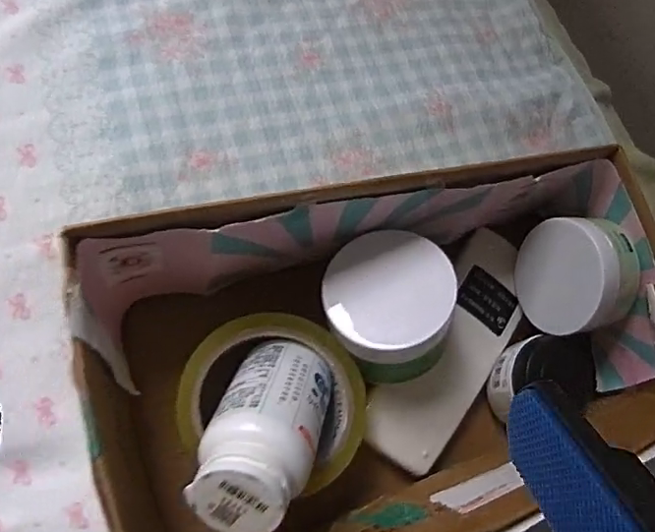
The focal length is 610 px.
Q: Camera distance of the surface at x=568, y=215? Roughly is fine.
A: Roughly 15 inches.
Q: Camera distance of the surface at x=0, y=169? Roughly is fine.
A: Roughly 13 inches.
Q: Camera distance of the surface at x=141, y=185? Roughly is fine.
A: Roughly 14 inches.
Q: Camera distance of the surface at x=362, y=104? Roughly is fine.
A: Roughly 16 inches.
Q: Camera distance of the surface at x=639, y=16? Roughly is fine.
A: Roughly 23 inches.
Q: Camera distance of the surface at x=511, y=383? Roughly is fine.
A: Roughly 13 inches.
